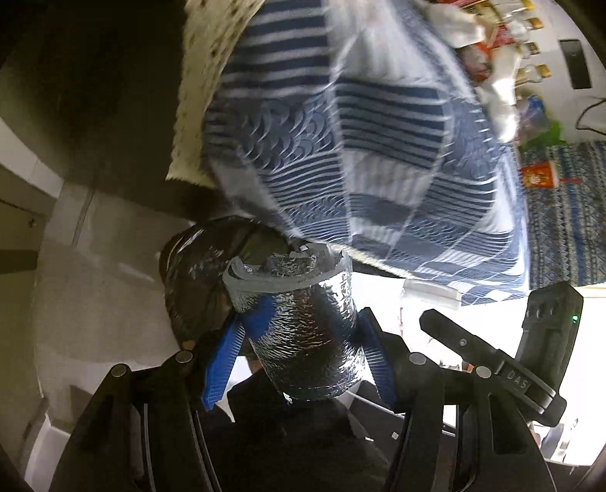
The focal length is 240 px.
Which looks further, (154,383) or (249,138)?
(249,138)

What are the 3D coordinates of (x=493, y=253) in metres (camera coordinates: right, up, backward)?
(0.255, -0.008, -0.241)

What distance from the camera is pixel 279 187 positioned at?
20.7 cm

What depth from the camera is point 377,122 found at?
124mm

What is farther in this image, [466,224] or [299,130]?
[466,224]

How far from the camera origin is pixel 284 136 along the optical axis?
0.139 metres

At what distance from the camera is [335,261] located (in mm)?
97

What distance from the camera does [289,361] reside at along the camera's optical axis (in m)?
0.099

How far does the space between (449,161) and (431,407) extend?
147 millimetres

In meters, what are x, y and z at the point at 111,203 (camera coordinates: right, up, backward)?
(-0.683, 0.158, -0.630)

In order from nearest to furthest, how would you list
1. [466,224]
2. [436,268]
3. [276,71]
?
[276,71] < [466,224] < [436,268]

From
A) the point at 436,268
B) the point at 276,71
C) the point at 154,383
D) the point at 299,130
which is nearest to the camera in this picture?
the point at 154,383

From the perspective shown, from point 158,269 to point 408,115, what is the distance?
86.2 centimetres

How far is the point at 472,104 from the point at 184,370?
0.926 ft

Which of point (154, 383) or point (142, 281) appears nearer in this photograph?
point (154, 383)

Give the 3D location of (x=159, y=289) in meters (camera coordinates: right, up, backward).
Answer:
(-0.515, -0.154, -0.731)

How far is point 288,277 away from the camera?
0.093 meters

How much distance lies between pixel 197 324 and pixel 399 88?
40.3 centimetres

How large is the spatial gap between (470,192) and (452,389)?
15.8cm

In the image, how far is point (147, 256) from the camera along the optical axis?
70.9cm

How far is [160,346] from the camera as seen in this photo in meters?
0.714

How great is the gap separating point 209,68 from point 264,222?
23.3 centimetres

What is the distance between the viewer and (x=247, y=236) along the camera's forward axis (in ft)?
1.486
